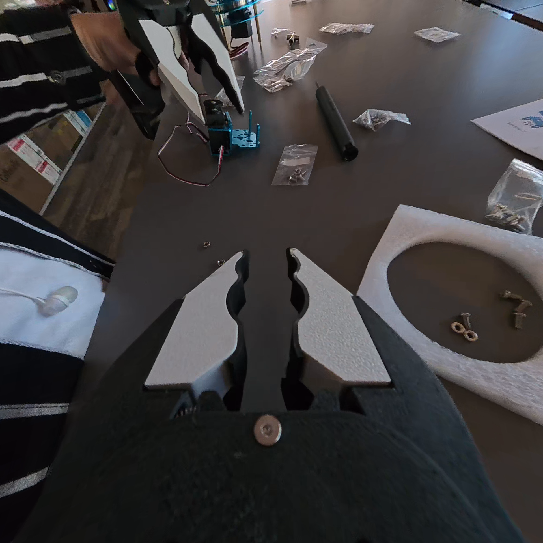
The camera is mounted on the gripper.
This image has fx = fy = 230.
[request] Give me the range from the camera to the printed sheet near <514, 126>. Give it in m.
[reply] The camera is 0.233m from the printed sheet near <514, 126>.
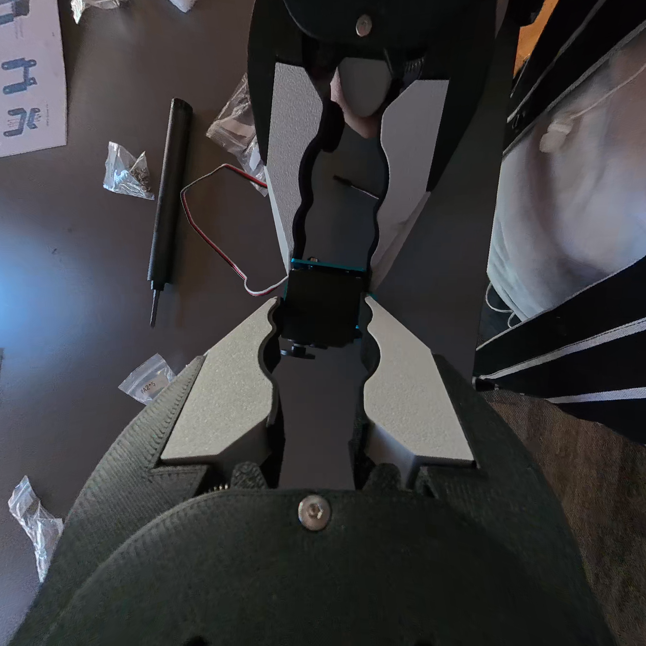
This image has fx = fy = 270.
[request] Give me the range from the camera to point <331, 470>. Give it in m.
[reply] The camera is 0.205m from point <331, 470>.
